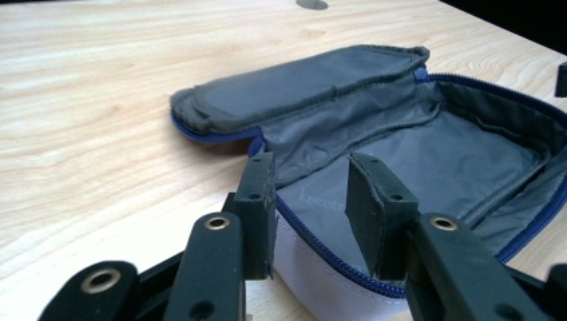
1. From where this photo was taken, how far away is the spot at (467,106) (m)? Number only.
0.245
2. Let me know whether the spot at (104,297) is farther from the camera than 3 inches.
No.
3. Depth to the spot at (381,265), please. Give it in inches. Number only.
3.1
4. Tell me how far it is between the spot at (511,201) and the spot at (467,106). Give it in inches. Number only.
3.8
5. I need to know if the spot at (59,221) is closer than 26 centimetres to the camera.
Yes.
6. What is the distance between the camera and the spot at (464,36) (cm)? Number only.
41.5
